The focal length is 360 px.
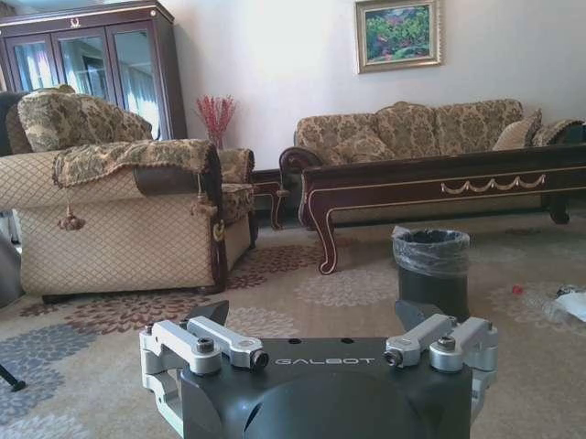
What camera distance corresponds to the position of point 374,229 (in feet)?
8.823

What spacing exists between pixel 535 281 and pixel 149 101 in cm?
329.9

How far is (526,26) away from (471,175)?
2.747 m

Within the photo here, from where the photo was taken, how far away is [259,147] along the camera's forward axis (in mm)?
3703

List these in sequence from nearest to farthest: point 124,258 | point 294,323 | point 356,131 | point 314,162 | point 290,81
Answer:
point 294,323, point 124,258, point 314,162, point 356,131, point 290,81

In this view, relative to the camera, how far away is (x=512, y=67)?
11.173 feet

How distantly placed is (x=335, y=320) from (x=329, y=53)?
3041 millimetres

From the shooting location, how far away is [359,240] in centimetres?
235.4

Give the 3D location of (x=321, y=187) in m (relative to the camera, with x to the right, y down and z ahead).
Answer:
(0.123, -0.172, 1.656)

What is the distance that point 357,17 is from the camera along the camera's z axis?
342.3cm

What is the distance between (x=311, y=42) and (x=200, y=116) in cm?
132.3

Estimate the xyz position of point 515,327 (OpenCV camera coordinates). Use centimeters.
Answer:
(64.4, 30.3, 104.8)

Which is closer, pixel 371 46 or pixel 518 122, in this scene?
pixel 518 122

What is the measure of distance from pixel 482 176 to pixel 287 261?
106.0cm

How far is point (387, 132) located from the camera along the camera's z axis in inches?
129.88

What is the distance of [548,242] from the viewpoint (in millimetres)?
1888

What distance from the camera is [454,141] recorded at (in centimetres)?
322.2

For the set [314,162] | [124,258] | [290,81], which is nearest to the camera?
[124,258]

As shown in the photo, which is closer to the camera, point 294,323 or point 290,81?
point 294,323

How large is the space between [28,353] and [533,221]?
281.6 cm

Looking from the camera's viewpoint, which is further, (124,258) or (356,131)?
(356,131)

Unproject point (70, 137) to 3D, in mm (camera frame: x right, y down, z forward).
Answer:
(-960, -374, 1534)

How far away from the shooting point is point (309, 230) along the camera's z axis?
2837mm
